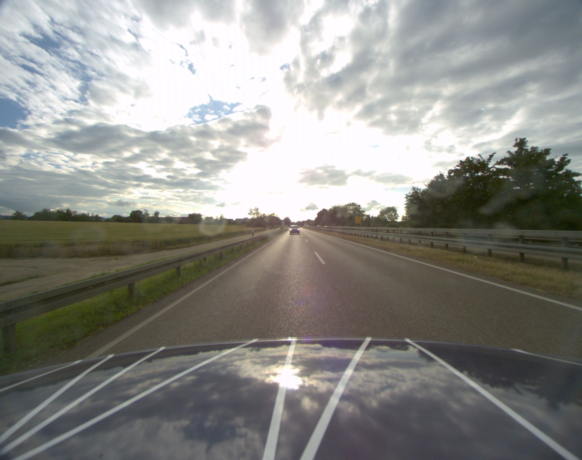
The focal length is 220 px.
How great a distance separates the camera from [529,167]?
18.3 meters

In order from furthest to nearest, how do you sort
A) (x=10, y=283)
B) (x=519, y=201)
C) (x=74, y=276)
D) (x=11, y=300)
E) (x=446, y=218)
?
(x=446, y=218)
(x=519, y=201)
(x=74, y=276)
(x=10, y=283)
(x=11, y=300)

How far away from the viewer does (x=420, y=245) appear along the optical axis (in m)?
14.6

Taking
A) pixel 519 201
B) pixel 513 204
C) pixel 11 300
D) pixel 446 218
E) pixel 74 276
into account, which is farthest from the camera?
pixel 446 218

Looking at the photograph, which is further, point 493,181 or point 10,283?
point 493,181

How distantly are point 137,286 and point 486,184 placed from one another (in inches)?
1229

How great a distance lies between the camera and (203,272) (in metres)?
8.28

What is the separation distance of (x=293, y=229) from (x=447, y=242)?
29.9m

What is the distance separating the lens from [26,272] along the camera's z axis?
12.0 m

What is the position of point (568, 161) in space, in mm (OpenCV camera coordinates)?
(22189, -5486, 17146)

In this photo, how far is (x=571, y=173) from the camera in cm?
1785

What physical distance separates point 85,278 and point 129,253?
7.93m

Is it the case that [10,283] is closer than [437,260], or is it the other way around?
[437,260]

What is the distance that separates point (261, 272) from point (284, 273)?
91 cm

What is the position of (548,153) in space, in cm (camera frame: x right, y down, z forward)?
(2258, -666, 1881)

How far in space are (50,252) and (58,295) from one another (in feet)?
42.3

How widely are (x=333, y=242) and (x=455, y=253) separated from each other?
954 cm

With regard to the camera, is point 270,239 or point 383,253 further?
point 270,239

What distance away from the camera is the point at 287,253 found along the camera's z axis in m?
12.9

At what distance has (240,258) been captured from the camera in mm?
11791

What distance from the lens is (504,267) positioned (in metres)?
7.63

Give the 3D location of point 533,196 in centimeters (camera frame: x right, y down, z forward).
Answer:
(2053, -282, 1822)

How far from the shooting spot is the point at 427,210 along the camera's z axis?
33014mm
